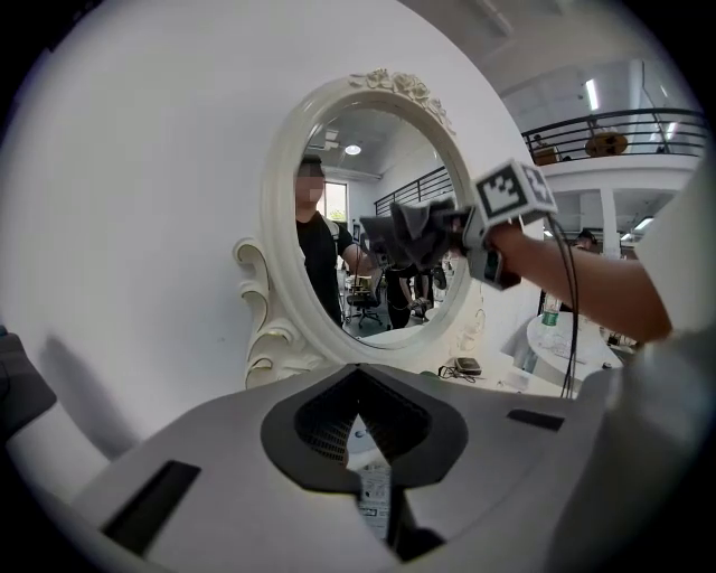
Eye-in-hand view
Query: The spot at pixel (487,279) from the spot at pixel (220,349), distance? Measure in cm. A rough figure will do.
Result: Roughly 43 cm.
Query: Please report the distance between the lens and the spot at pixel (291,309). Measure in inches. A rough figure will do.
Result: Roughly 9 in.
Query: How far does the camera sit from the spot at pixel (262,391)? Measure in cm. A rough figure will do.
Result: Roughly 7 cm.
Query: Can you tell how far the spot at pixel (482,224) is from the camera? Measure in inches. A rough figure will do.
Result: Roughly 7 in.
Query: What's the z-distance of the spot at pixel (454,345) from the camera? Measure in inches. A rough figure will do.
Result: Roughly 17 in.
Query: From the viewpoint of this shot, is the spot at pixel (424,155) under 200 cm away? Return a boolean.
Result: False
